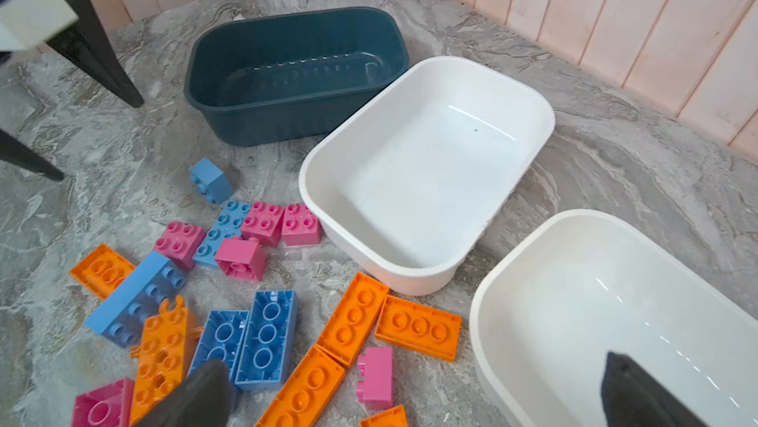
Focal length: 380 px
**Question:** Viewing this photo on a small screen that starts at the top and scrolls down, which of the orange brick located at (296,407) or the blue lego located at (155,279) comes into view last?
A. the blue lego B. the orange brick
**Answer:** B

**Question:** If I put my fingers on the right side of the blue lego located at (155,279), from the camera's view, are they between the blue lego located at (155,279) and the orange brick located at (296,407)?
A. yes B. no
**Answer:** A

**Question:** From the camera's view, does putting your hand on the left side of the orange brick located at (296,407) and pushing move the orange brick located at (296,407) toward the blue lego located at (155,279)?
A. yes B. no
**Answer:** B

**Question:** Trimming the picture strip by strip from its top, does the orange brick located at (296,407) survive longer than the blue lego located at (155,279)?
A. yes B. no
**Answer:** A

